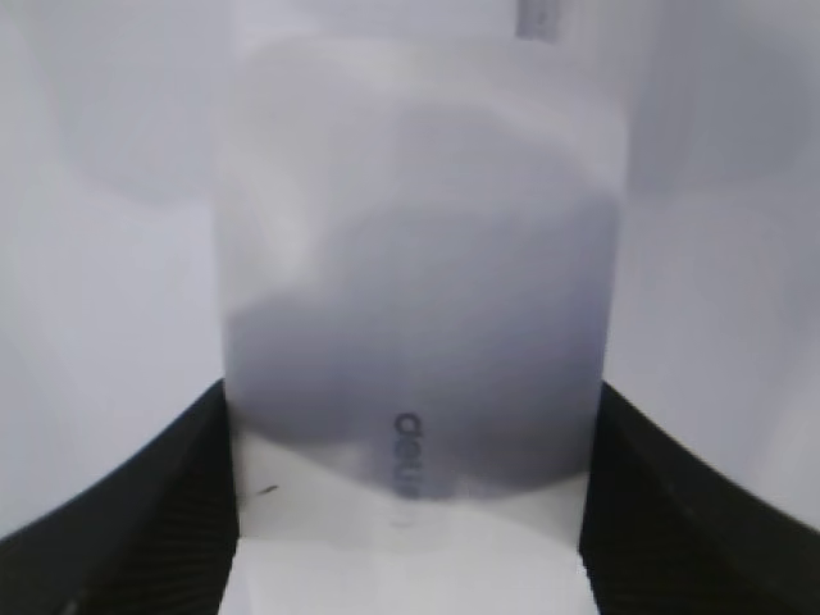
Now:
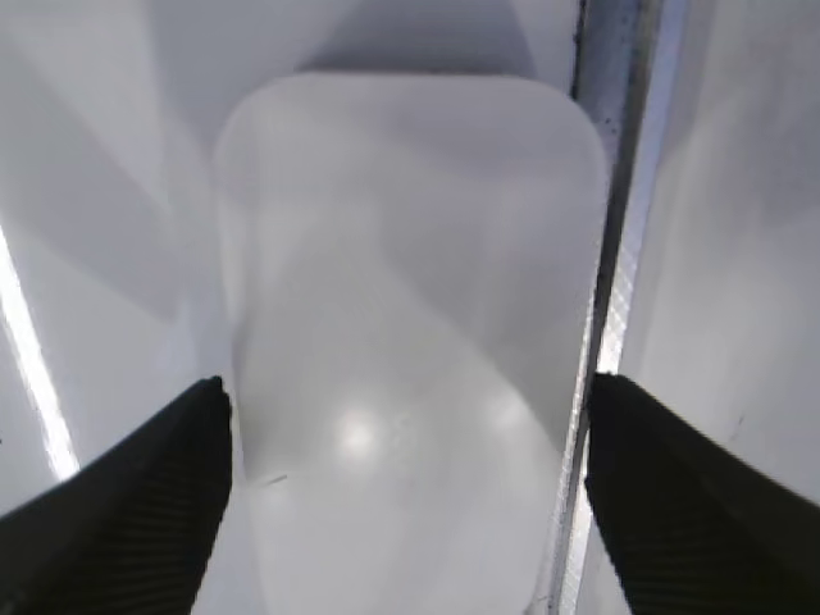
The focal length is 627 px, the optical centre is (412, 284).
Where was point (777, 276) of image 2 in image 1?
[610, 341]
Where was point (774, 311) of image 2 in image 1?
[612, 361]
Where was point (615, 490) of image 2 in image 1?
on the gripper
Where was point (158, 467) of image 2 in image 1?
on the gripper
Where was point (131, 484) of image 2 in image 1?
on the gripper
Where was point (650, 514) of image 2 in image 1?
on the gripper
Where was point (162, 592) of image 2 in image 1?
on the gripper
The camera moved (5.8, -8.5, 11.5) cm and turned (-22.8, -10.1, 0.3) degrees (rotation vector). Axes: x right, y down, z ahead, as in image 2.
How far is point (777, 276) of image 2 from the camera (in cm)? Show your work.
Same point in image 1: (610, 341)
Lens distortion: small
Corrected for the turn = (610, 341) rotated by (22.8, 10.1, -0.3) degrees = (754, 77)
Parallax in y = 77 − 276 = -199 px
Pixels from centre = 77 − 284 = -207 px
Depth = (focal length × move down − pixels from centre × move ahead) / parallax = (627 × (-8.5) − (-207) × 11.5) / (-199) = (-5329.5 − (-2380.5)) / (-199) = -2949 / (-199) = 14.8 cm
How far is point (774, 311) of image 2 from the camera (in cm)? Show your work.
Same point in image 1: (612, 361)
Lens distortion: small
Corrected for the turn = (612, 361) rotated by (22.8, 10.1, -0.3) degrees = (753, 100)
Parallax in y = 100 − 311 = -211 px
Pixels from centre = 100 − 284 = -184 px
Depth = (focal length × move down − pixels from centre × move ahead) / parallax = (627 × (-8.5) − (-184) × 11.5) / (-211) = (-5329.5 − (-2116)) / (-211) = -3213.5 / (-211) = 15.2 cm
